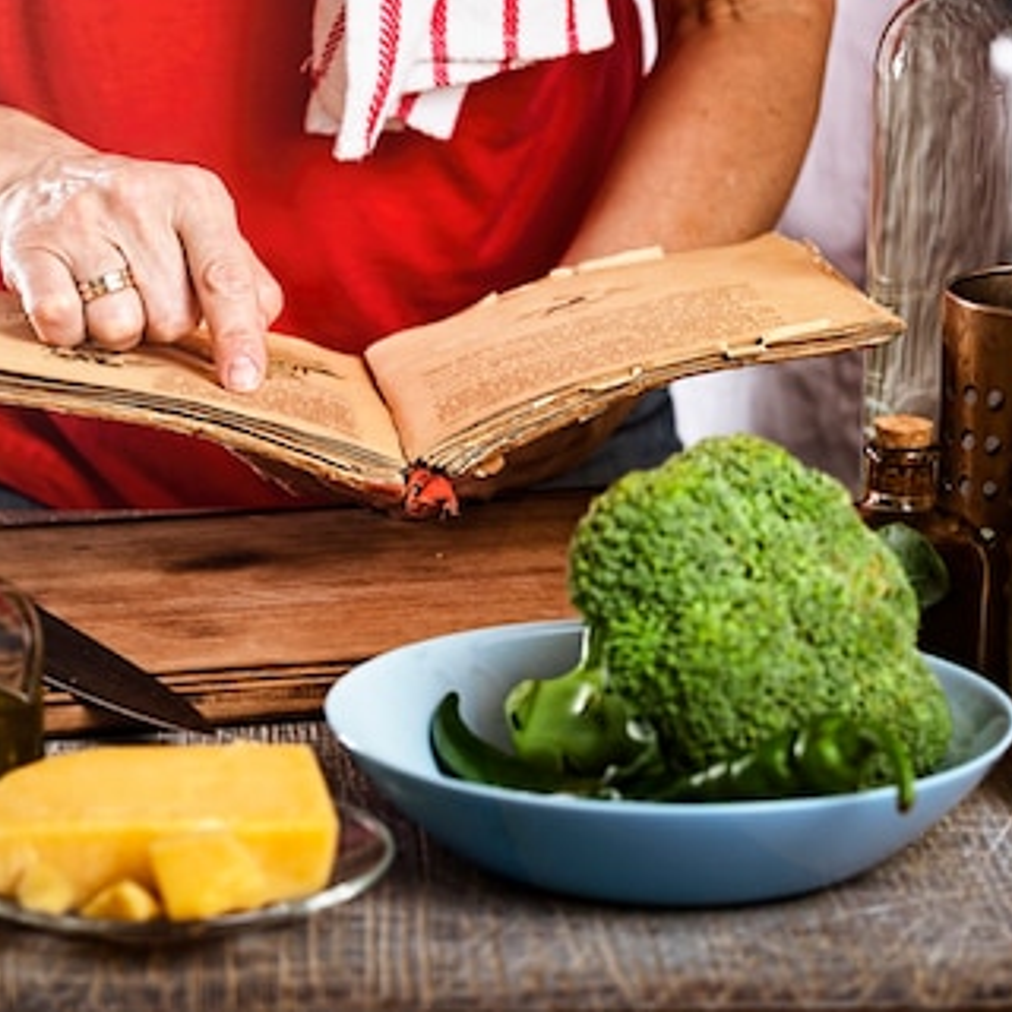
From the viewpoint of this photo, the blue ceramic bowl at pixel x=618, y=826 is 43.3 in away.
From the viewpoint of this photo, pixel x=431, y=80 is 71.8 in away.
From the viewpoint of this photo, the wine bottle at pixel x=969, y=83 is 59.6 in away.
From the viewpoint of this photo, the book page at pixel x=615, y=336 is 55.4 in away.
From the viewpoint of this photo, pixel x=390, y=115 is 71.6 in away.
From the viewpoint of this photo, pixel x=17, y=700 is 46.2 in away.
